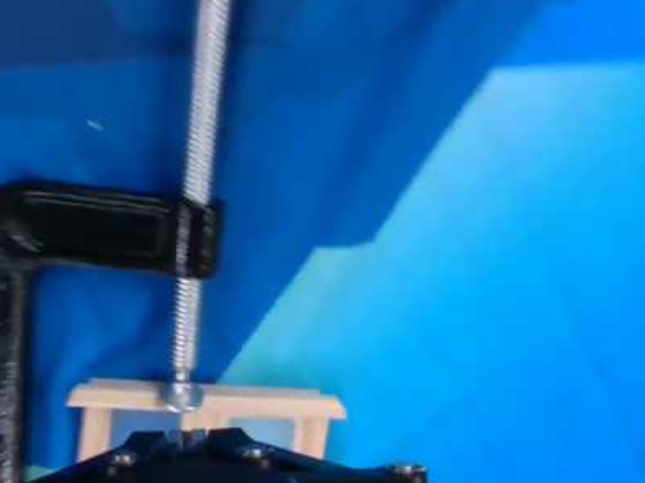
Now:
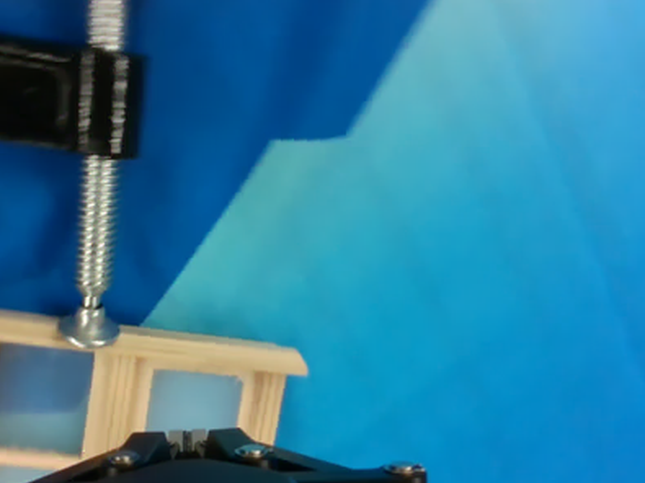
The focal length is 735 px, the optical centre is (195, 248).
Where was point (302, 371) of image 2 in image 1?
[342, 414]
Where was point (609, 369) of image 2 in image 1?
[575, 400]
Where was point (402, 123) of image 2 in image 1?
[414, 229]
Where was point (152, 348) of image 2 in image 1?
[227, 405]
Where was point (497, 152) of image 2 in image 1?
[486, 247]
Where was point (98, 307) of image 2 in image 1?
[189, 381]
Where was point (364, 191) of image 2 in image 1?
[386, 281]
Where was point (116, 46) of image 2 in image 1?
[203, 200]
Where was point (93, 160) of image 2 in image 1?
[186, 280]
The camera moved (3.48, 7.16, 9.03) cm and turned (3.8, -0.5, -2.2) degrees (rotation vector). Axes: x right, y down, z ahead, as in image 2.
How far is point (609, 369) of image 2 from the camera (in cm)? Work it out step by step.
Same point in image 1: (575, 400)
Lens distortion: small
Corrected for the turn = (575, 400) rotated by (-3.8, 0.5, 2.2) degrees = (582, 467)
Shift in y = 467 − 369 = 98 px
Pixels from centre = 467 − 248 = 219 px
Depth = (focal length × move down − pixels from centre × move ahead) / shift = (735 × 7.16 − 219 × 9.03) / 98 = (5262.6 − 1977.57) / 98 = 3285.03 / 98 = 33.5 cm
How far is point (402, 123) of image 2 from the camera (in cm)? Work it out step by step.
Same point in image 1: (414, 229)
Lens distortion: small
Corrected for the turn = (414, 229) rotated by (-3.8, 0.5, 2.2) degrees = (421, 286)
Shift in y = 286 − 123 = 163 px
Pixels from centre = 286 − 248 = 38 px
Depth = (focal length × move down − pixels from centre × move ahead) / shift = (735 × 7.16 − 38 × 9.03) / 163 = (5262.6 − 343.14) / 163 = 4919.46 / 163 = 30.2 cm
